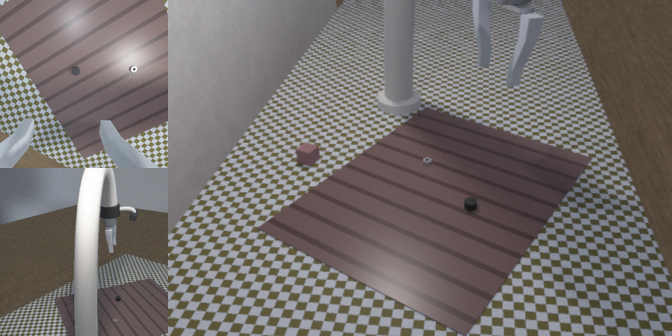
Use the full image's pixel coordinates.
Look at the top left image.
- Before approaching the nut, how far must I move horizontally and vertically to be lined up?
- right 160mm and up 10mm
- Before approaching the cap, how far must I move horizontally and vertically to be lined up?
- right 19mm and up 9mm
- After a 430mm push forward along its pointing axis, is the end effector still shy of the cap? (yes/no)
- no
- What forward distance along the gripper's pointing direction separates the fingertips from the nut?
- approximately 211mm
